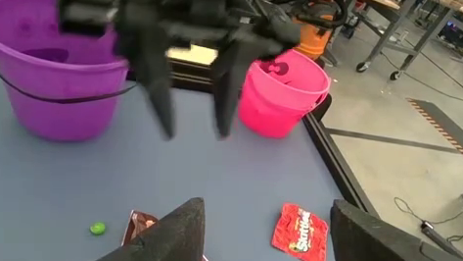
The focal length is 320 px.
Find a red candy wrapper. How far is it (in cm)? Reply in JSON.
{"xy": [300, 236], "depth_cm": 41.8}
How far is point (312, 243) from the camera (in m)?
0.420
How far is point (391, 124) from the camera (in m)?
2.852
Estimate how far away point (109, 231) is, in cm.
33.9
